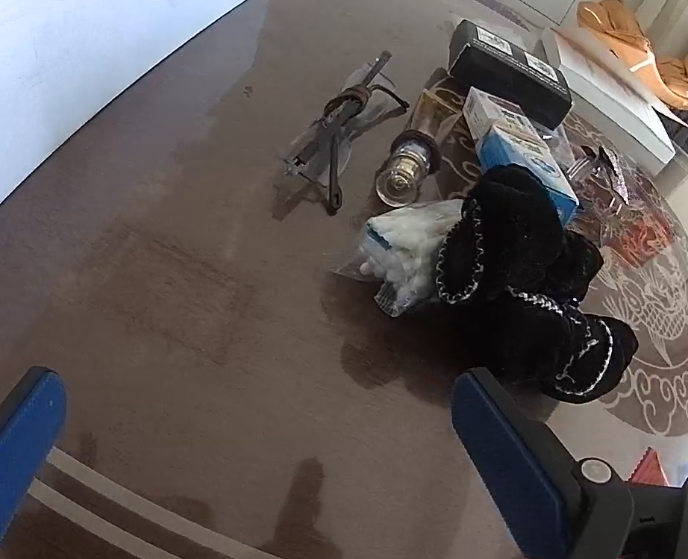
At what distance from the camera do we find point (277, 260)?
0.220 meters

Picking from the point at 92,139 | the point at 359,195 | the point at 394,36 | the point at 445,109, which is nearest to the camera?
the point at 92,139

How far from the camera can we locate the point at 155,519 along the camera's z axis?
14.3 centimetres

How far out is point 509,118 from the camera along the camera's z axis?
0.284 meters

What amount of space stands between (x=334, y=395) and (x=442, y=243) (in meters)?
0.079

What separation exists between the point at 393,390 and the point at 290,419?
0.167 ft

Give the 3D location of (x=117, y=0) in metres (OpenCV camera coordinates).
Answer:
(-0.100, -0.129, 0.165)

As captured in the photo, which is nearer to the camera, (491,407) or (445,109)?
(491,407)

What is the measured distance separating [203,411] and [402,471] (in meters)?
0.089

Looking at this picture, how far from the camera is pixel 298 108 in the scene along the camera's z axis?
0.935 feet

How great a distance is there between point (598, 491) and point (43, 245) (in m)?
0.217

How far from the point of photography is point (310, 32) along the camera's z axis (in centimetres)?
34.8

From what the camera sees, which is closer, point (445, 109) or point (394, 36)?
point (445, 109)

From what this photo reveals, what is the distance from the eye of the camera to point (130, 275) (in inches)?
7.37

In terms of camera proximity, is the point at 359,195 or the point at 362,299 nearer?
the point at 362,299

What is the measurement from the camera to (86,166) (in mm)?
203

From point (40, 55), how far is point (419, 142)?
20.0cm

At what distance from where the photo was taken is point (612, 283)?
1.051ft

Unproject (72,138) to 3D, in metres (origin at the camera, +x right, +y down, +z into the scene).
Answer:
(-0.144, -0.075, 0.208)

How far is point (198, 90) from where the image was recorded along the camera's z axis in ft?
0.857

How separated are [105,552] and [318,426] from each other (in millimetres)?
99

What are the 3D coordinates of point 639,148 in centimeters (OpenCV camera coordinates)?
(41.1, -16.1, 51.3)

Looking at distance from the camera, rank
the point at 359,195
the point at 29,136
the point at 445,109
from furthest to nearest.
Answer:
1. the point at 445,109
2. the point at 359,195
3. the point at 29,136
